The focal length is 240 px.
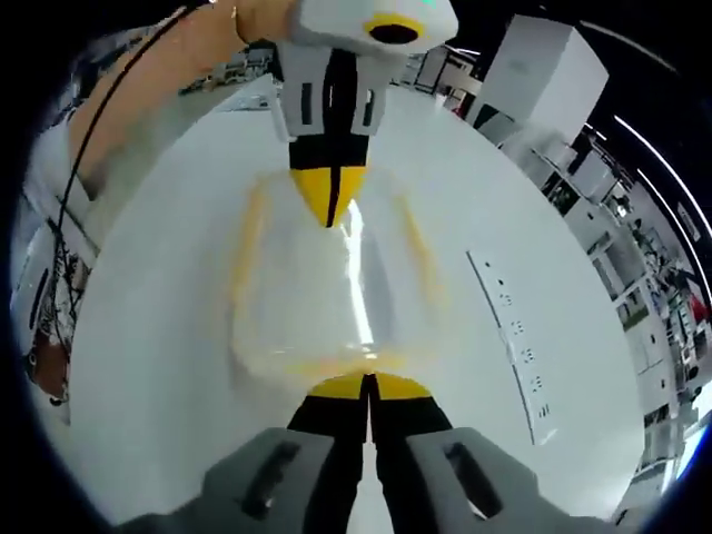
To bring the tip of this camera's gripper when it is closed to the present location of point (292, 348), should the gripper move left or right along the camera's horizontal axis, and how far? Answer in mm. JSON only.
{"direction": "left", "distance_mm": 80}

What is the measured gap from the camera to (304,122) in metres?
0.116

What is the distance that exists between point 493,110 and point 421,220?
2753 mm

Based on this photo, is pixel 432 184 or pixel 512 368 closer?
pixel 512 368

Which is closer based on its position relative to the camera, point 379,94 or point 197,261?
point 379,94

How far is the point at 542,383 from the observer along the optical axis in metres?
0.229

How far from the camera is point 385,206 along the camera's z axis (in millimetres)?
351

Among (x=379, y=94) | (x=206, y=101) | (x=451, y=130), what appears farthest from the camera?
(x=206, y=101)

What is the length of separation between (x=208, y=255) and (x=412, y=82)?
7.617 m

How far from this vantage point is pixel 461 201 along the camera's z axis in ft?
1.409

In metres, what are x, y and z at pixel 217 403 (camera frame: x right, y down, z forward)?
(-0.128, 0.112, 0.145)

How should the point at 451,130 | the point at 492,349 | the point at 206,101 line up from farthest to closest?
1. the point at 206,101
2. the point at 451,130
3. the point at 492,349

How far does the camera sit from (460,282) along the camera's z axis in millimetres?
297

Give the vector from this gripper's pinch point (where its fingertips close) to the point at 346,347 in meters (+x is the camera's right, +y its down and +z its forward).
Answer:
(-0.031, 0.016, 0.083)

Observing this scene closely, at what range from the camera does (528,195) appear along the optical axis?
24.81 inches

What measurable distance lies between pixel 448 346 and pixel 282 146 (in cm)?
45.1

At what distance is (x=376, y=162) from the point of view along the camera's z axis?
0.434 m

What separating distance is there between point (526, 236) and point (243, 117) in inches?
30.62

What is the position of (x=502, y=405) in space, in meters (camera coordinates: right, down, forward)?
(0.153, 0.154, 0.204)

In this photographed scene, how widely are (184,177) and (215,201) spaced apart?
0.119 meters

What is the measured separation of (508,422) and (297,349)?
0.247 metres

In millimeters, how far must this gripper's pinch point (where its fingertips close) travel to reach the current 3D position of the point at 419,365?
105

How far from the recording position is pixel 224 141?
0.378m

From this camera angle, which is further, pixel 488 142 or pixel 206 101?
pixel 206 101

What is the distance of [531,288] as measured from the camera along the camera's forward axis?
1.096 feet

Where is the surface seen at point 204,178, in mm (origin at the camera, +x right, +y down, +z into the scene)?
(-270, -152, 296)

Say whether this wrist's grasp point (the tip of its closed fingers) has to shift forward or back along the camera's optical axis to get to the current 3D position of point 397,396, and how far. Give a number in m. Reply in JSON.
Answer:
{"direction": "back", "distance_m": 0.043}
